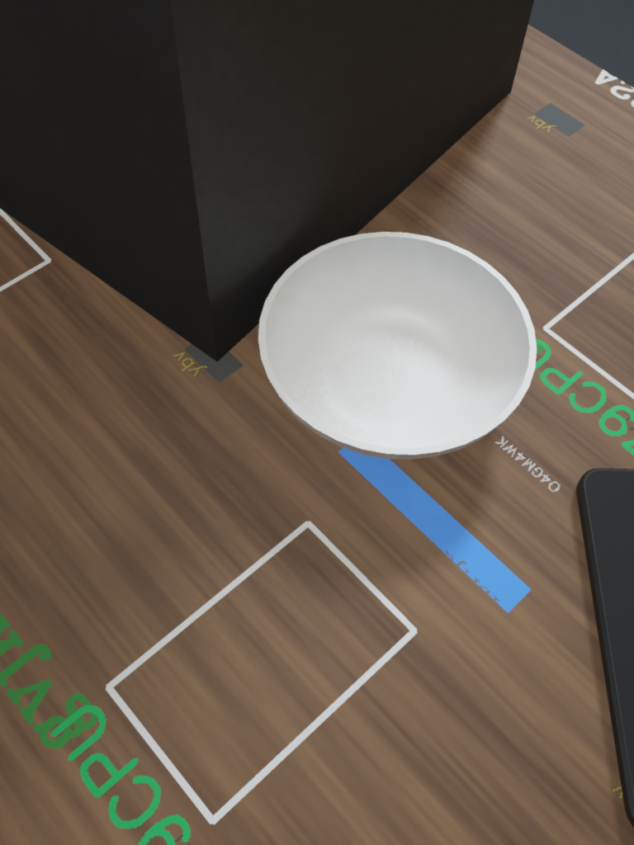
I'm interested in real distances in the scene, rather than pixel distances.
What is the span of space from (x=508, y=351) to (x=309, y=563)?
0.13 metres

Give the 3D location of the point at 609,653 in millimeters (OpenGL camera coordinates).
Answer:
(112, -89, -329)

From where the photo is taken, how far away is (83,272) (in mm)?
434

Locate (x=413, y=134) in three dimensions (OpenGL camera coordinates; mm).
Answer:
(50, 148, -439)

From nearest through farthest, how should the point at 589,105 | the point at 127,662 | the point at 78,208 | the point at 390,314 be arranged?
the point at 127,662 → the point at 78,208 → the point at 390,314 → the point at 589,105

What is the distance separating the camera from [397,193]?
0.47 meters

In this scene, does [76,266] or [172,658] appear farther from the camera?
[76,266]

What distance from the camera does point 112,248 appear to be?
0.40 meters

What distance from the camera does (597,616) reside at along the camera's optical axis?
13.43 inches

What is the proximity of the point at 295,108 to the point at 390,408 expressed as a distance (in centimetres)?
13.5

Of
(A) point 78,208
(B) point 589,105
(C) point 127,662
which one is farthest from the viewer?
(B) point 589,105

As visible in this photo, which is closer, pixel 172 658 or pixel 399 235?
pixel 172 658

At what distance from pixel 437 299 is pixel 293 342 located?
7.5 cm

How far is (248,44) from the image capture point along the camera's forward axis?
0.29m

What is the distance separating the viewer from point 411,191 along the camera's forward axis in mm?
470

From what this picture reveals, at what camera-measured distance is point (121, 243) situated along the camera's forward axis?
0.39 metres

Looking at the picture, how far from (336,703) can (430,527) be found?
0.275 ft

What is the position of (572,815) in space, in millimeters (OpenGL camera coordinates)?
(91, -140, -306)

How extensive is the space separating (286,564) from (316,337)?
0.370 feet

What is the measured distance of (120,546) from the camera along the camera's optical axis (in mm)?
356

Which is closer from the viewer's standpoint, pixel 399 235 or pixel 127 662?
pixel 127 662

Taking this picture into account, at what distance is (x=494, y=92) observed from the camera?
1.626 ft

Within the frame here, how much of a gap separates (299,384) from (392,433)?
47 millimetres
